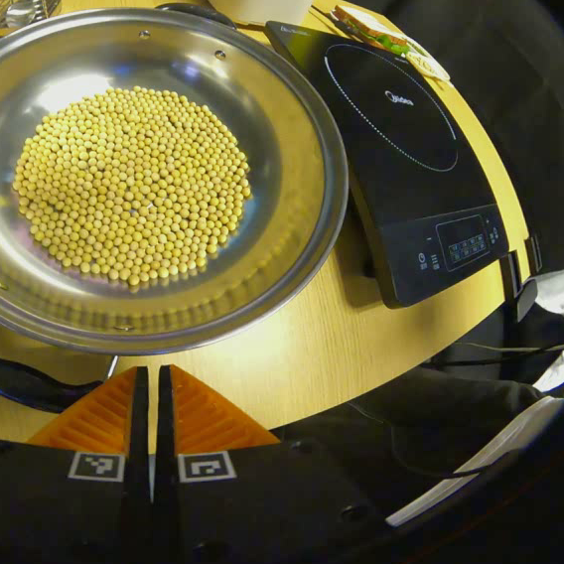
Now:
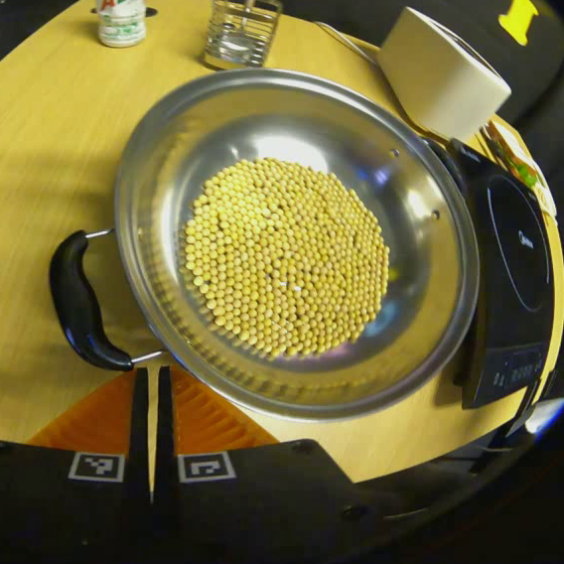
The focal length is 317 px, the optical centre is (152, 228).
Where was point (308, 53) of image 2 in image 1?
out of view
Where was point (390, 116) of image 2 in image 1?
[163, 17]
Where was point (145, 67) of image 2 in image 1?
out of view
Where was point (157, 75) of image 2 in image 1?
out of view
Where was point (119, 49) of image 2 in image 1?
out of view
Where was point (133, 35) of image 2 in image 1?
out of view
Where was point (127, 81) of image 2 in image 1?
out of view
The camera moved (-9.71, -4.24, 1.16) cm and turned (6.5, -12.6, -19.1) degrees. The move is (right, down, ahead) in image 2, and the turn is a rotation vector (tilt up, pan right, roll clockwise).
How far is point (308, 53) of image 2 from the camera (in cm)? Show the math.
Same point in image 1: out of view, so can't triangulate
Estimated depth ~ 38.9 cm
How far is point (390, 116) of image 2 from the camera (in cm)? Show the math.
Same point in image 1: (163, 17)
Lens distortion: too large to triangulate
Estimated depth ~ 21.3 cm
